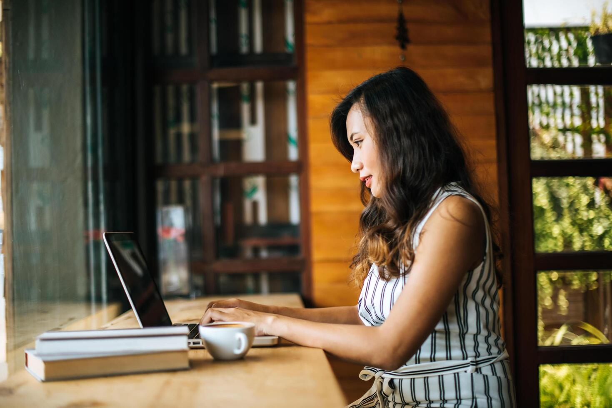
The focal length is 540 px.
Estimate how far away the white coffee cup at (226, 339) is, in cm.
99.3
